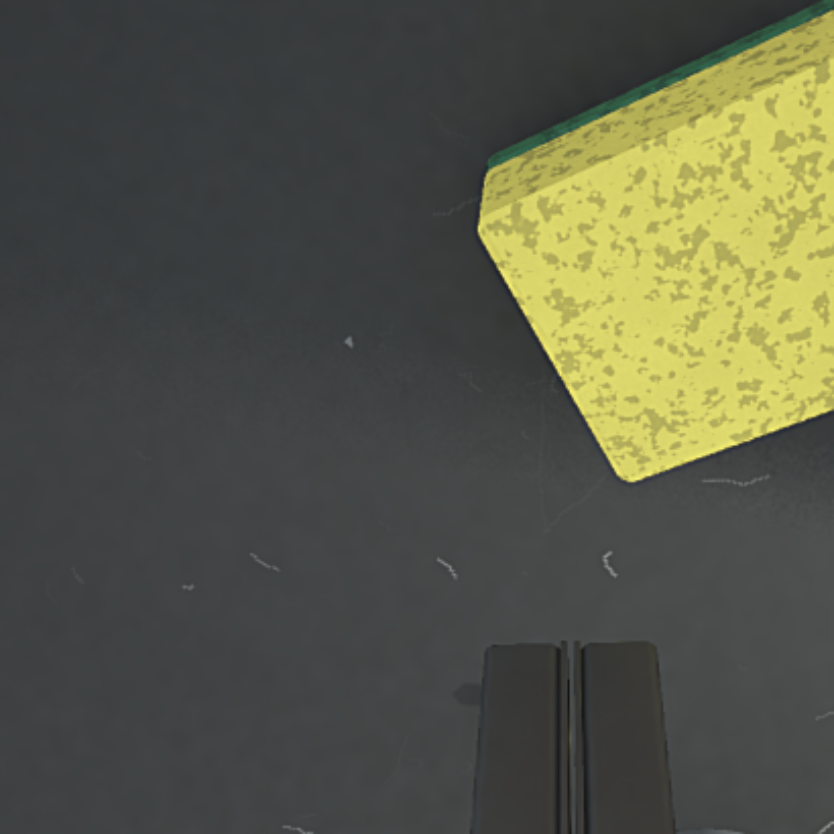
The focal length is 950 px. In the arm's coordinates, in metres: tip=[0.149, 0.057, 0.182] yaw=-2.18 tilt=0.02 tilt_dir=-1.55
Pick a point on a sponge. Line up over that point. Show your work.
Sponge: at (824, 204)
Spot straight below the gripper: (562, 324)
Error right in the image ≈ 0.045 m
Error up in the image ≈ 0.040 m
Image right, in the arm's axes = (cos(yaw), sin(yaw)) = (cos(-2.18), sin(-2.18)) = (-0.572, -0.820)
Image up, in the arm's axes = (-sin(yaw), cos(yaw)) = (0.820, -0.572)
Move = error right · image right + error up · image up = 0.045 · (-0.572, -0.820) + 0.040 · (0.820, -0.572) = (0.007, -0.060) m
Target = tip + move = (0.149, 0.057) + (0.007, -0.060) = (0.156, -0.003) m
Distance to move = √(0.007² + (-0.060)²) = 0.060 m
Lined up before the move (within 0.02 m)? 0.060 ≥ 0.02, so no
